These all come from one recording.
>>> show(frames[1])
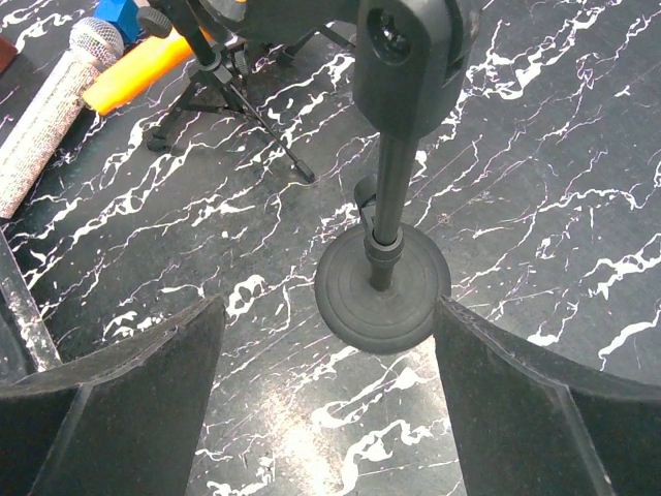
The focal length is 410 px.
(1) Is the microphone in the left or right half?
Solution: left
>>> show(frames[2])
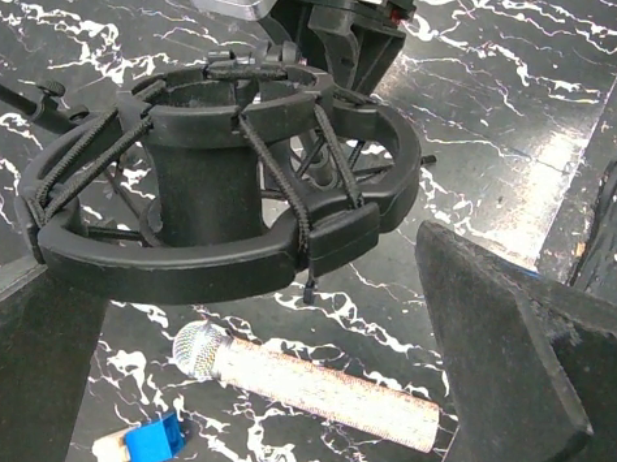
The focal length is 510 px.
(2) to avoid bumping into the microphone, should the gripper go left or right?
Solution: right
